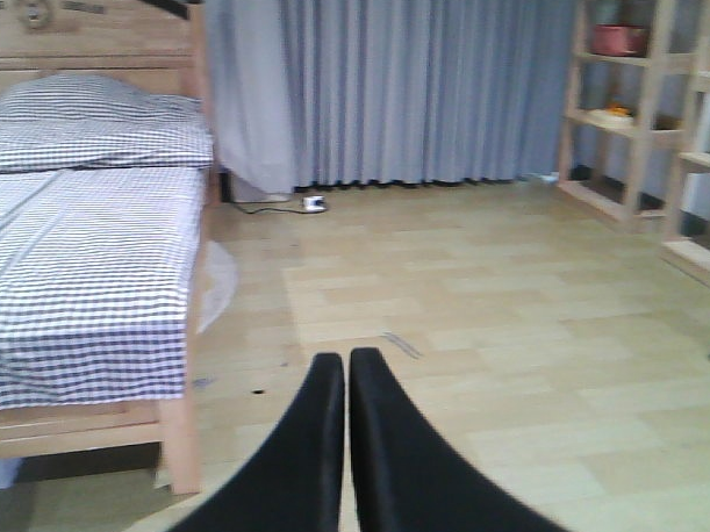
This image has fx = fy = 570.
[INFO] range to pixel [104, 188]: 177.6 centimetres
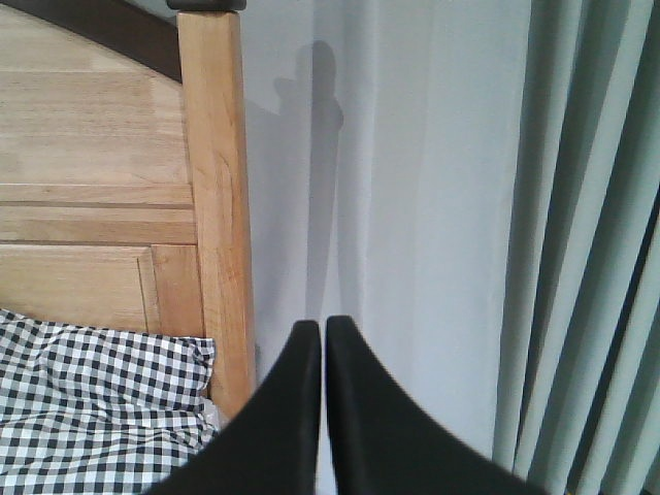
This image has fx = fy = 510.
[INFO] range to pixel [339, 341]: 10.3 centimetres
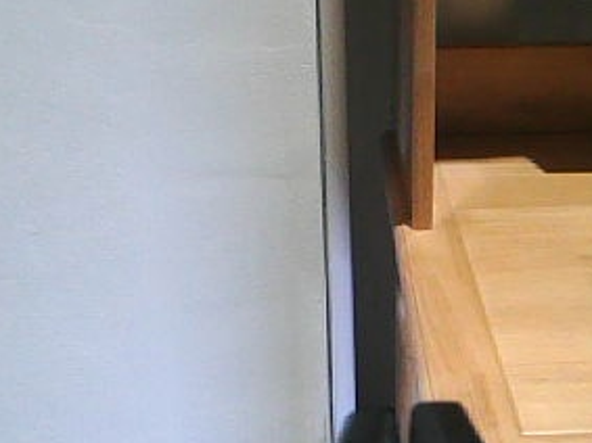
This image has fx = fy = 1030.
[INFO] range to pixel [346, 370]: 80.8 centimetres
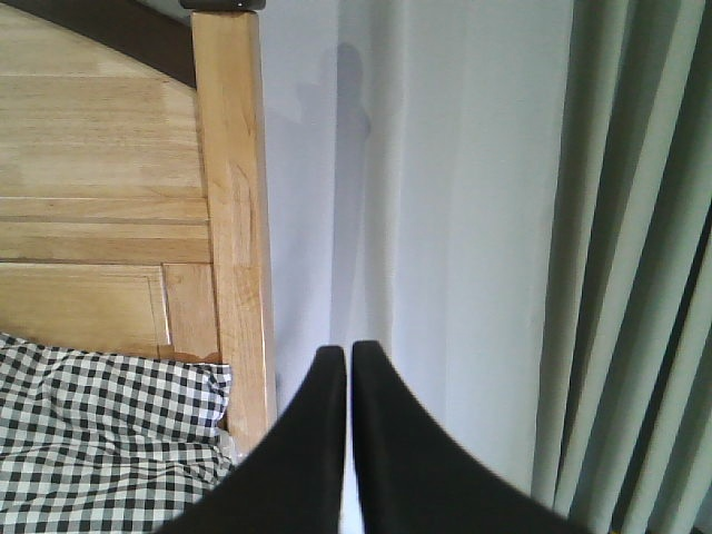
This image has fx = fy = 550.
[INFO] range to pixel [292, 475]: 7.0 centimetres
